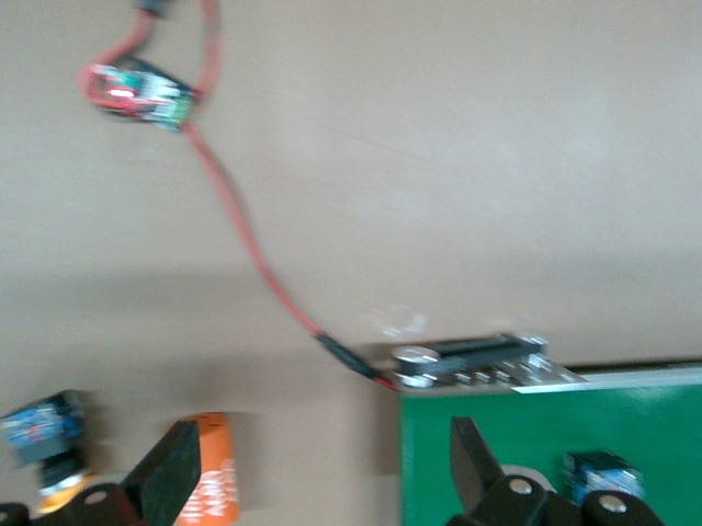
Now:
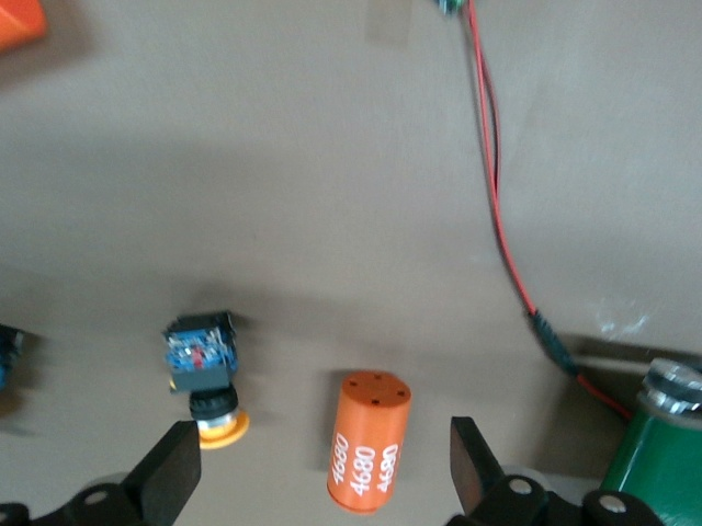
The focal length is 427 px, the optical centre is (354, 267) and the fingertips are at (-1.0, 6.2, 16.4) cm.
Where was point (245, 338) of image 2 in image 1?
[88, 409]
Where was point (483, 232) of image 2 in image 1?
[256, 279]
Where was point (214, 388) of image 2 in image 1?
[54, 455]
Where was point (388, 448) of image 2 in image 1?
[206, 474]
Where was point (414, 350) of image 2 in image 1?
[233, 388]
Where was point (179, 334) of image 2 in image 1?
[15, 416]
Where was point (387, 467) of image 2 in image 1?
[213, 492]
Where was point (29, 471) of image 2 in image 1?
out of view
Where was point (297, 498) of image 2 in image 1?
out of view
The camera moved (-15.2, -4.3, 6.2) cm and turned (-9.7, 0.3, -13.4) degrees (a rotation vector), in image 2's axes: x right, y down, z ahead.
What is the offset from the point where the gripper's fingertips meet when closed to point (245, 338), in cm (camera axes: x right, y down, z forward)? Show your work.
Same point in image 1: (88, 409)
Lens distortion: small
Corrected for the turn = (88, 409) rotated by (9.7, -0.3, 13.4) degrees = (76, 270)
Parallax in x = 76 - 245 = -169 px
Pixels from centre = 76 - 354 = -278 px
Depth = (focal length × move right - pixels from centre × move ahead) / parallax = (427 × (-15.2) - (-278) × 6.2) / (-169) = (-6490.4 - (-1723.6)) / (-169) = -4766.8 / (-169) = 28.2 cm
Right of the camera = (x - centre x) × depth / focal length = (245 - 354) × 28.2 / 427 = -7.2 cm
Down from the camera = (y - centre y) × depth / focal length = (338 - 267) × 28.2 / 427 = 4.7 cm
Offset = (right, down, depth) - fingertips = (-7.2, 4.7, 28.2) - (-1.0, 6.2, 16.4) = (-6.2, -1.5, 11.8) cm
Between the fingers? no
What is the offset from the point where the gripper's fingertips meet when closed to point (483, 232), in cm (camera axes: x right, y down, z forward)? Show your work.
Same point in image 1: (256, 279)
Lens distortion: small
Corrected for the turn = (256, 279) rotated by (9.7, -0.3, 13.4) degrees = (261, 183)
Parallax in x = 261 - 483 = -222 px
Pixels from centre = 261 - 354 = -93 px
Depth = (focal length × move right - pixels from centre × move ahead) / parallax = (427 × (-15.2) - (-93) × 6.2) / (-222) = (-6490.4 - (-576.6)) / (-222) = -5913.8 / (-222) = 26.6 cm
Right of the camera = (x - centre x) × depth / focal length = (483 - 354) × 26.6 / 427 = 8.0 cm
Down from the camera = (y - centre y) × depth / focal length = (232 - 267) × 26.6 / 427 = -2.2 cm
Offset = (right, down, depth) - fingertips = (8.0, -2.2, 26.6) - (-1.0, 6.2, 16.4) = (9.0, -8.4, 10.2) cm
Between the fingers? no
